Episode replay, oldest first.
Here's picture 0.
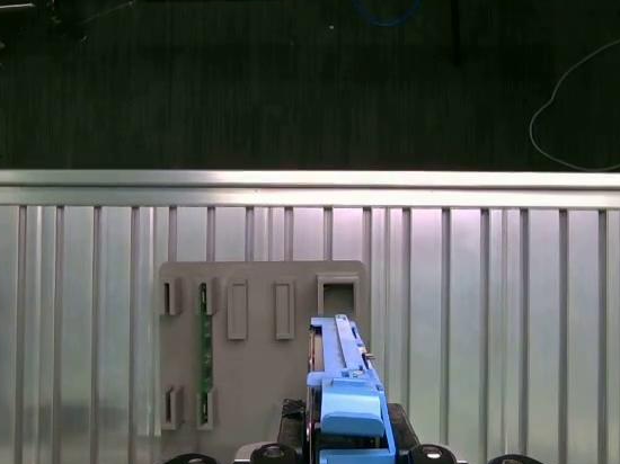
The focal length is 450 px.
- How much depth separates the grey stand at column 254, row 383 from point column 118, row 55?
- 83.2 centimeters.
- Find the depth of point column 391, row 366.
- 45.1 centimeters.
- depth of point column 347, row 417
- 11.9 centimeters.
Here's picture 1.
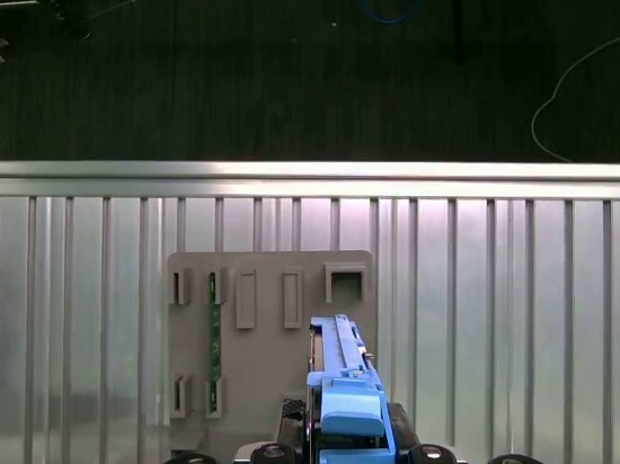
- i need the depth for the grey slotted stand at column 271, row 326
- 44.5 centimeters.
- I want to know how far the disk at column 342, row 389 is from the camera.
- 12.5 centimeters.
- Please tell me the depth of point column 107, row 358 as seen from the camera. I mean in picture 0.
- 45.8 centimeters.
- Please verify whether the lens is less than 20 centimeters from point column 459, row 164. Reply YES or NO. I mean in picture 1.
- NO.
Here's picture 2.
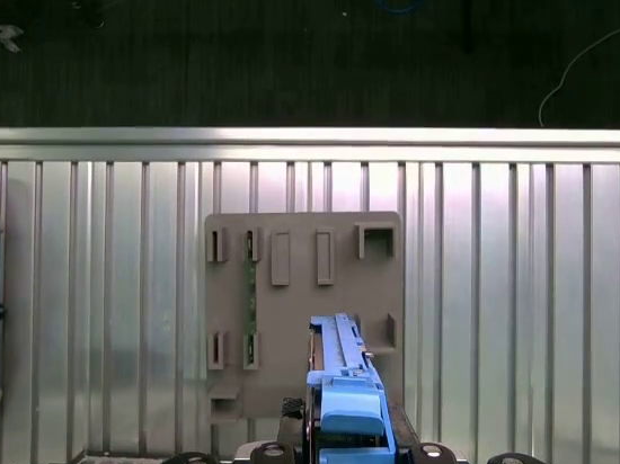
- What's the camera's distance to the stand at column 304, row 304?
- 46.7 centimeters.
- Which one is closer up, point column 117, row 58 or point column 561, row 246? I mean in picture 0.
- Point column 561, row 246.
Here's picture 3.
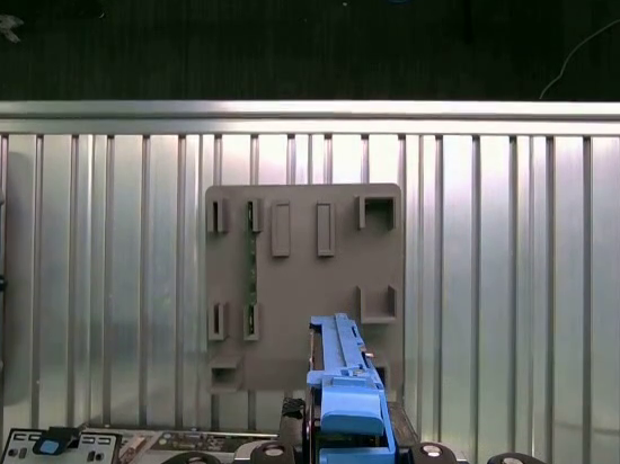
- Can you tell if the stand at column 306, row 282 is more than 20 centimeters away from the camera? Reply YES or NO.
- YES.
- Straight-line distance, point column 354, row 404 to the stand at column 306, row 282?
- 34.6 centimeters.
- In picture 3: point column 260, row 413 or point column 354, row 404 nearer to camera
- Point column 354, row 404.
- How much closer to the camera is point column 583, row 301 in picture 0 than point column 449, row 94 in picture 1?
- 80.7 centimeters.
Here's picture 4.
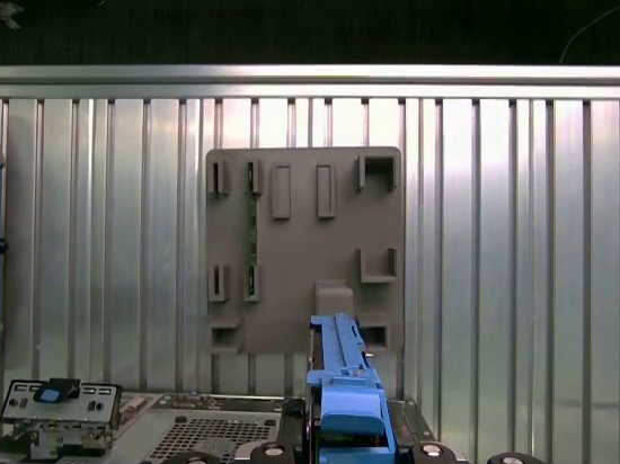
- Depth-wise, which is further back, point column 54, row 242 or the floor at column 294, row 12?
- The floor at column 294, row 12.
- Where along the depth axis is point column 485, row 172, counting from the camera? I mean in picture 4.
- 47.5 centimeters.
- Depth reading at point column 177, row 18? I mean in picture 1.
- 127.3 centimeters.
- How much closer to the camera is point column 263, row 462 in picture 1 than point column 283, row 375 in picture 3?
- 37.2 centimeters.
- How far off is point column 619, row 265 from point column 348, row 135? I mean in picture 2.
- 32.3 centimeters.
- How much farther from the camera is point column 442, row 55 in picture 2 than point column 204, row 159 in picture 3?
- 79.2 centimeters.
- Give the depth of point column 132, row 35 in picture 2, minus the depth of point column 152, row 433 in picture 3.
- 83.6 centimeters.
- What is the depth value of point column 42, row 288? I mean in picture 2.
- 48.7 centimeters.
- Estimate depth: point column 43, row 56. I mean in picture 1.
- 128.7 centimeters.
